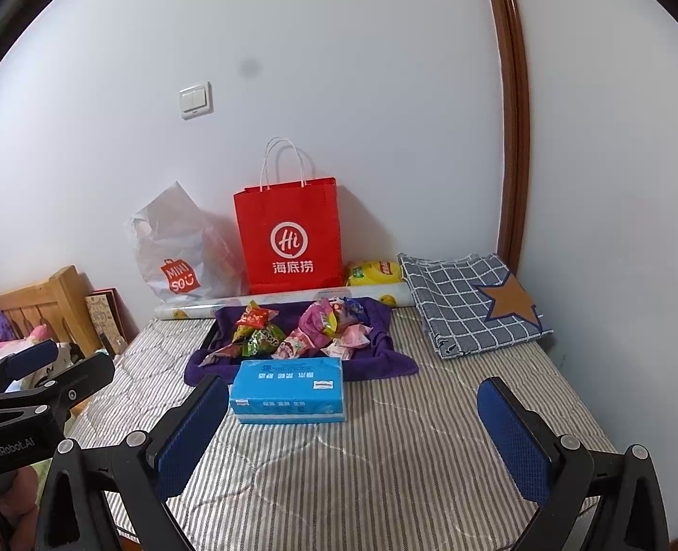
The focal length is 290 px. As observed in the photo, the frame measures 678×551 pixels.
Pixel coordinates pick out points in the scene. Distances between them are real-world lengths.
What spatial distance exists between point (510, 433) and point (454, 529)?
26.2cm

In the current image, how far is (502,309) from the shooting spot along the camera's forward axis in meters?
0.541

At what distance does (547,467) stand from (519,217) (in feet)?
2.542

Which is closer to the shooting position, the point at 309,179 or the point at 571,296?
the point at 571,296

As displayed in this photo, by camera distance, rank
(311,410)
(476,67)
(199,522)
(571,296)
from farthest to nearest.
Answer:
1. (476,67)
2. (571,296)
3. (311,410)
4. (199,522)

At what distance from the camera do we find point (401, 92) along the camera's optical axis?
58.9 centimetres

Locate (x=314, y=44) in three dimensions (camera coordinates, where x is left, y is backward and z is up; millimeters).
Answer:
(65, -535, 550)

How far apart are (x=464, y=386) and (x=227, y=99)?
790 millimetres

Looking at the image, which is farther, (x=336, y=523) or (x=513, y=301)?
(x=513, y=301)

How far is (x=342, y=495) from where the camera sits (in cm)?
26.4

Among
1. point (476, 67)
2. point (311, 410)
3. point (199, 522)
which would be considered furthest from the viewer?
point (476, 67)

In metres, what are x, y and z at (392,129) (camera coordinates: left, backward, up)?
(-0.122, -0.633, 0.351)

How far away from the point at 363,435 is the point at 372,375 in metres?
0.114

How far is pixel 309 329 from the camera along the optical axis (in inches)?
19.75

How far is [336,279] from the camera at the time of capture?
0.676m

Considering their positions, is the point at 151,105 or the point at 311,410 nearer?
the point at 311,410

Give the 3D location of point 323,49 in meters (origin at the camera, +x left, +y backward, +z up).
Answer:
(0.045, -0.542, 0.536)

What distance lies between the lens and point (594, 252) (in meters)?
0.400

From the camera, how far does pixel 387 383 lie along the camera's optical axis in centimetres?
43.3

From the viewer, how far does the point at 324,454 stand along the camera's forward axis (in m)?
0.319

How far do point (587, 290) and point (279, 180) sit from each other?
0.735 m

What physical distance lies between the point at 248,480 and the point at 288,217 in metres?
0.505

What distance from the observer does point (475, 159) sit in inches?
25.85
